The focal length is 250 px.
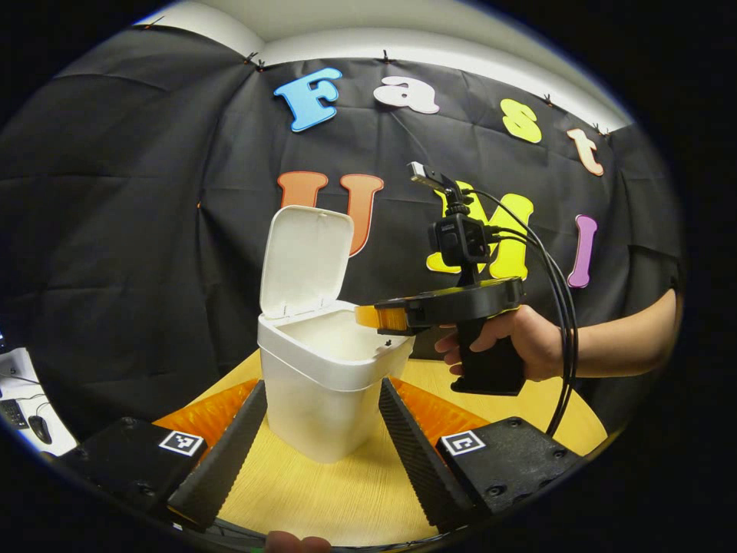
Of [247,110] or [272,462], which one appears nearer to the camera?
[272,462]

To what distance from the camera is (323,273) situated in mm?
413

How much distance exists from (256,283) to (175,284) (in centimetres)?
26.8

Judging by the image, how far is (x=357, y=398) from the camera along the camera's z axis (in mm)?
258

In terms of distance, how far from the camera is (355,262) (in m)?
0.692

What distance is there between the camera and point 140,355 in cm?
46.0

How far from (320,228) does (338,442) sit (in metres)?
0.376

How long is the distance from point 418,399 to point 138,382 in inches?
33.38

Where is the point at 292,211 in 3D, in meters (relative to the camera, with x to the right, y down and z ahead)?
(-0.100, -0.101, 0.311)

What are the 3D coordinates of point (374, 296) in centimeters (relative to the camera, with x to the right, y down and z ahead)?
(1.7, 6.6, 70.4)

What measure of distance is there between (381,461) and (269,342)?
1.096ft

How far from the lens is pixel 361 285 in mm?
700

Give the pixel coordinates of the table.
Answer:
(330, 491)

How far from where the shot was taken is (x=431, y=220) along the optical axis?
2.203 feet

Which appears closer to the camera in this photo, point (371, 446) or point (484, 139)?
point (371, 446)

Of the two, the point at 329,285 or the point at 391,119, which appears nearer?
the point at 329,285

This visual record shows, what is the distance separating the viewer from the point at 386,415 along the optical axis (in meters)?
0.125

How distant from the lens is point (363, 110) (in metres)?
0.644
